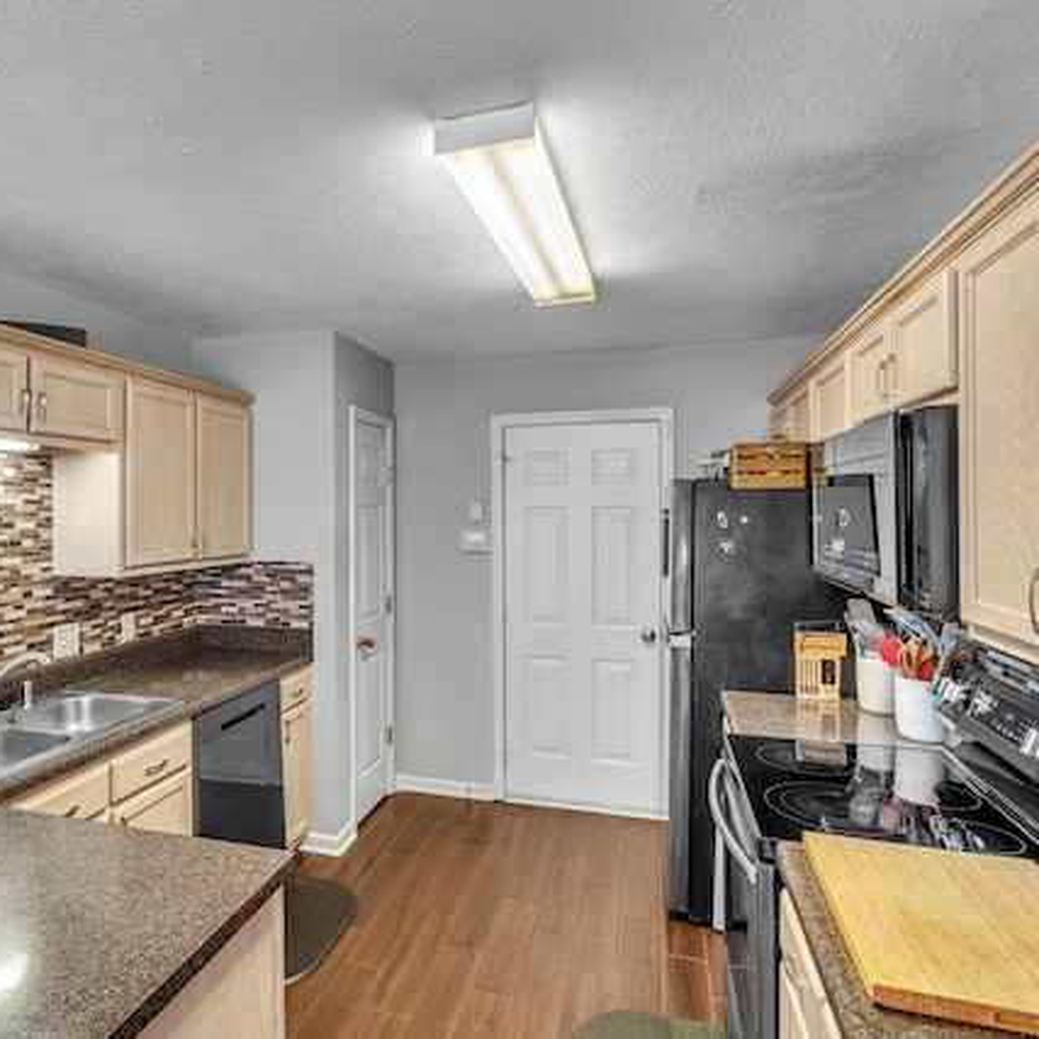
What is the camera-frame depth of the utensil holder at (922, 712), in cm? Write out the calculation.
Opposite edges: (918, 679), (918, 743)
Physical span across the view ≈ 18.4 cm
Apparent span = 743 − 679 = 64 px
Focal length ≈ 750 px
Distance from the camera = focal length × physical span / apparent span = 750 × 18.4 / 64 = 215.6 cm
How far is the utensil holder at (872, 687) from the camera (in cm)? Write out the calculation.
Opposite edges: (873, 652), (876, 715)
Physical span across the view ≈ 20.4 cm
Apparent span = √((876 − 873)² + (715 − 652)²) = 63 px
Distance from the camera = focal length × physical span / apparent span = 750 × 20.4 / 63 = 242.9 cm
